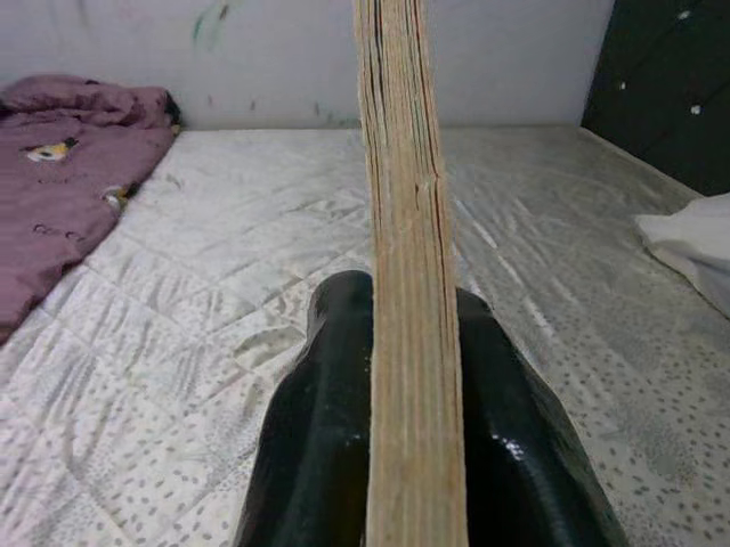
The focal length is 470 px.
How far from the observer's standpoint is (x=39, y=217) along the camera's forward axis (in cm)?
84.9

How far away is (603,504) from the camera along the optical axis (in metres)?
0.061

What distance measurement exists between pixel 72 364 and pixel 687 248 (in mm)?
928

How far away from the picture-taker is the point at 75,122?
123.1 centimetres

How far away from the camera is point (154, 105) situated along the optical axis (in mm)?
1235

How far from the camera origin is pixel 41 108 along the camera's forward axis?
4.060 feet

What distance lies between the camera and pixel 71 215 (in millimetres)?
853

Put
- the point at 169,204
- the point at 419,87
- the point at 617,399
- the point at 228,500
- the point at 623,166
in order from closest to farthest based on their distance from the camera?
the point at 419,87 → the point at 228,500 → the point at 617,399 → the point at 169,204 → the point at 623,166

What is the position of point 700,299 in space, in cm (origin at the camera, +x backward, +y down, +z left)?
(-74.5, 4.6, -54.4)

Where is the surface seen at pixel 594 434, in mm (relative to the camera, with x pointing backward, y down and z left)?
(-515, 184, -257)

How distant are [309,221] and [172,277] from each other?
0.926 feet

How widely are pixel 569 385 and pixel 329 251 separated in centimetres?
44.2

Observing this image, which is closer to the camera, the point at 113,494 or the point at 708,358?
the point at 113,494

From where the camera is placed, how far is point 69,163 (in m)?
1.058

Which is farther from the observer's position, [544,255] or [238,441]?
[544,255]

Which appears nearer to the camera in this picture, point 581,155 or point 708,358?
point 708,358

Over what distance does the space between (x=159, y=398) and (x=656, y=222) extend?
2.791 feet

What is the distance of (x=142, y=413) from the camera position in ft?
1.732

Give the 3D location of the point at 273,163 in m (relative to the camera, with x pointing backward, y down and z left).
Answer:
(-1.163, -0.270, 0.233)

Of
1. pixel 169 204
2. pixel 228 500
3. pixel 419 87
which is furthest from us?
pixel 169 204

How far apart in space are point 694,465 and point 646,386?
0.358 feet

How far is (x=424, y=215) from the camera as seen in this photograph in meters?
0.071

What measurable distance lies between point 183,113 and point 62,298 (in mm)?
836
